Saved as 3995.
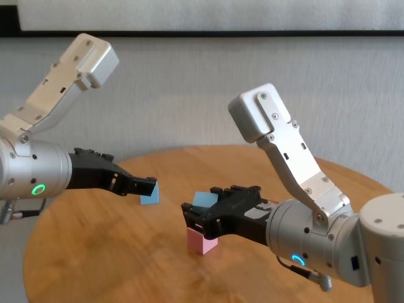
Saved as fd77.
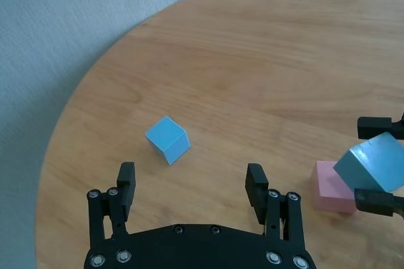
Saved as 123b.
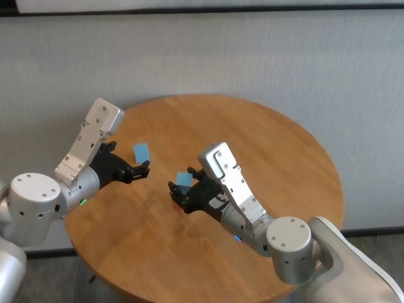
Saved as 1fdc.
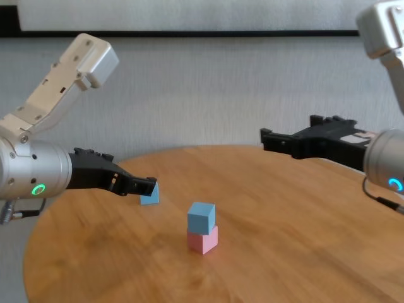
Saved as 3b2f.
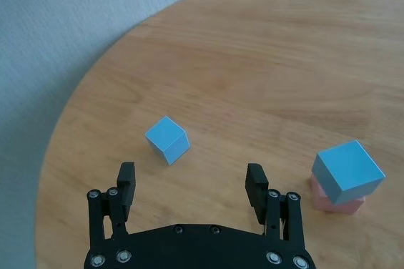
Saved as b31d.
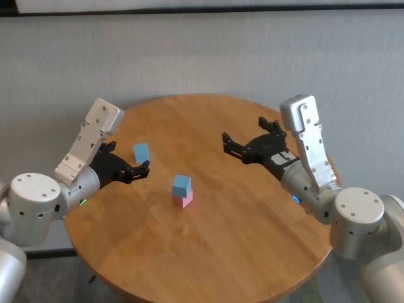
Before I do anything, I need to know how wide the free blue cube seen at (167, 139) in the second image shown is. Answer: 1.7 inches
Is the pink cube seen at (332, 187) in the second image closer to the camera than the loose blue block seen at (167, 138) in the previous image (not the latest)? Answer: yes
